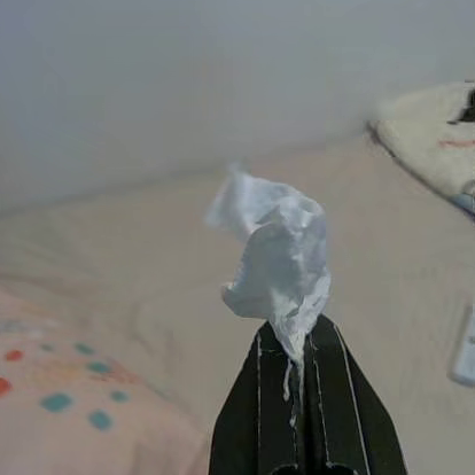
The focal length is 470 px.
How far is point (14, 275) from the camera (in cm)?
82.4
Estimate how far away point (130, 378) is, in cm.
52.9
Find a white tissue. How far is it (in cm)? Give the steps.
Position in the image: (281, 282)
Edges: (243, 316), (294, 189)
Apparent span = √((294 − 243)² + (316 − 189)²) = 137 px
Actual span ≈ 2.9 cm
Depth = focal length × actual span ÷ apparent span = 470 × 2.9 ÷ 137 = 9.9 cm
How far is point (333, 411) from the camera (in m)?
0.075
